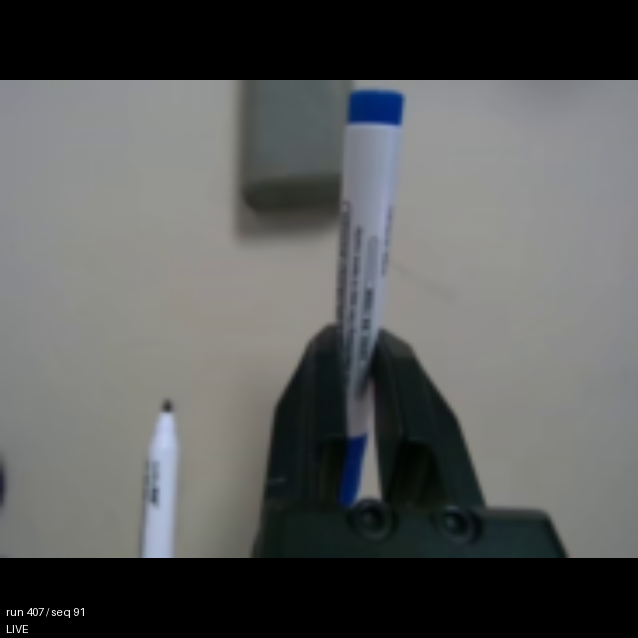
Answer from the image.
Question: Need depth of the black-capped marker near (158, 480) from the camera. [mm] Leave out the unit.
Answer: 175

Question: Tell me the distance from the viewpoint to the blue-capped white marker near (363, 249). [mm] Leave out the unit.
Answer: 103

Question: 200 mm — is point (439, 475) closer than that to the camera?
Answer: yes

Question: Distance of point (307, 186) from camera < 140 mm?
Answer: no

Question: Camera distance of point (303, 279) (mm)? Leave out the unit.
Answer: 210

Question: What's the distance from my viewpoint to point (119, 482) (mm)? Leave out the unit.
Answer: 190

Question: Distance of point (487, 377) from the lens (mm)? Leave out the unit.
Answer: 191

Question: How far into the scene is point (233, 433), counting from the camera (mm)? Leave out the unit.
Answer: 192

